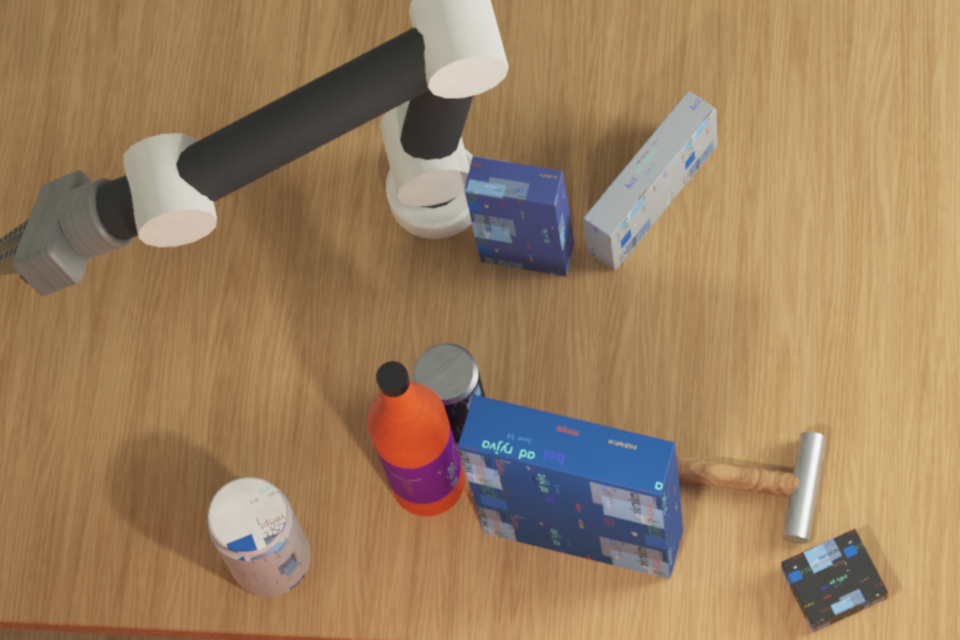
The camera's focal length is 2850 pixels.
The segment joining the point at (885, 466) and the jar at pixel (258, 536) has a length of 2 ft.
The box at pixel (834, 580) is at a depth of 9 ft.
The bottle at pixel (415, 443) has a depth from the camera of 9 ft.
